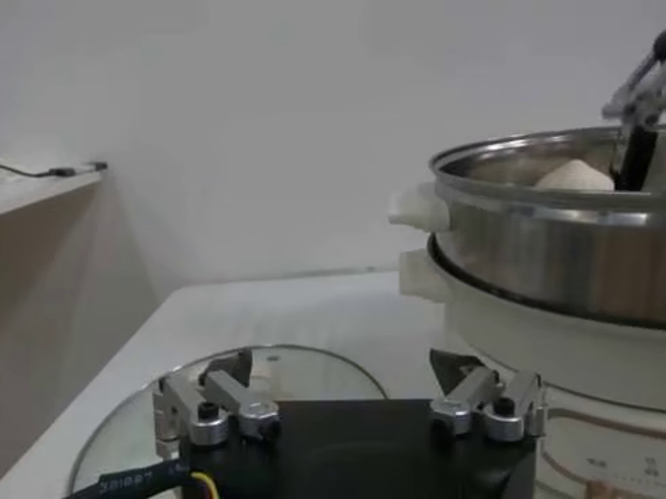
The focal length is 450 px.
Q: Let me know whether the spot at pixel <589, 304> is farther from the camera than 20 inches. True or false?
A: false
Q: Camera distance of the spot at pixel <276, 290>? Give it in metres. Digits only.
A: 0.691
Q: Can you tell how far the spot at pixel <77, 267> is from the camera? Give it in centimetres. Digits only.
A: 75.3
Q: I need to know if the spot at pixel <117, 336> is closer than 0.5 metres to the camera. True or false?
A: false
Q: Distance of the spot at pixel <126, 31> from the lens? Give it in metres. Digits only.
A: 0.637
